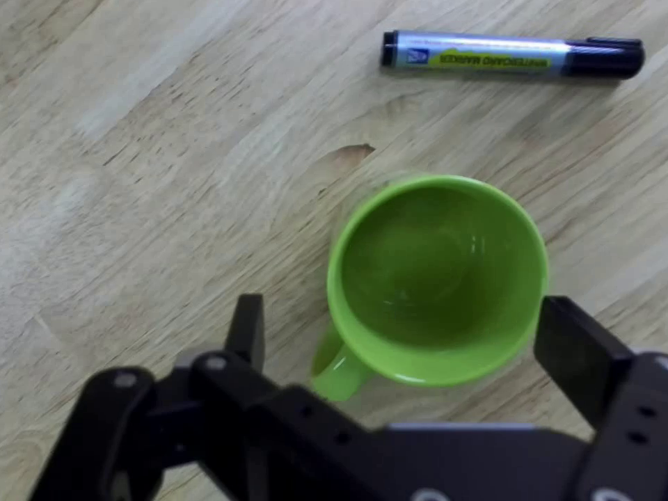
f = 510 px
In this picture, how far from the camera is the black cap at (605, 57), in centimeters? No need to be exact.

About 26 cm.

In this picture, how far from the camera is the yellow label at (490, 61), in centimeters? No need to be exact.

About 26 cm.

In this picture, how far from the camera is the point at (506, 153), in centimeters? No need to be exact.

About 28 cm.

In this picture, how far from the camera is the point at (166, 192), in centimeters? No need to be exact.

About 29 cm.

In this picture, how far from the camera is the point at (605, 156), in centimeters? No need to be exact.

About 28 cm.

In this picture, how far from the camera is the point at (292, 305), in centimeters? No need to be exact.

About 30 cm.

